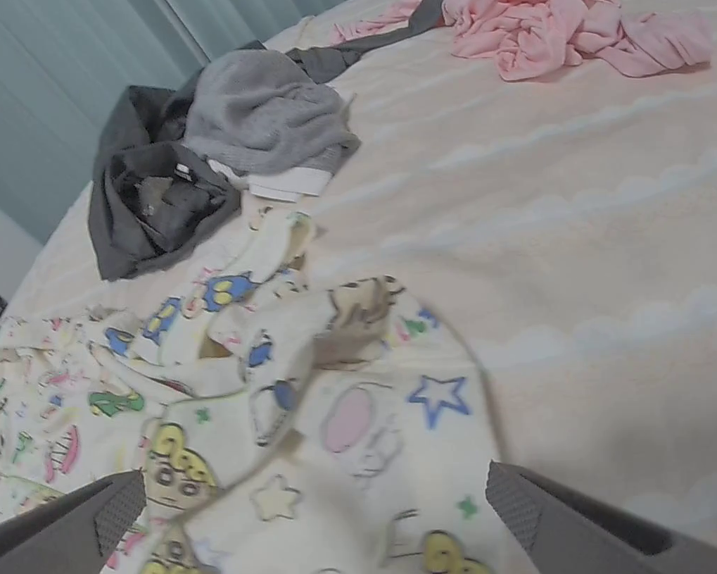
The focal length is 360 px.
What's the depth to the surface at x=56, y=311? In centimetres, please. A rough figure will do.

41

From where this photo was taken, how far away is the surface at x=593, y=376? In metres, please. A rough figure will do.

0.14

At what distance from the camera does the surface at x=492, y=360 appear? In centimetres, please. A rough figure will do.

16

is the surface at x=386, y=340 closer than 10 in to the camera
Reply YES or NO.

YES.

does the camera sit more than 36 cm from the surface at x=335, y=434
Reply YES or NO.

NO.

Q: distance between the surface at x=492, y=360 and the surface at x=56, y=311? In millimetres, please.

552

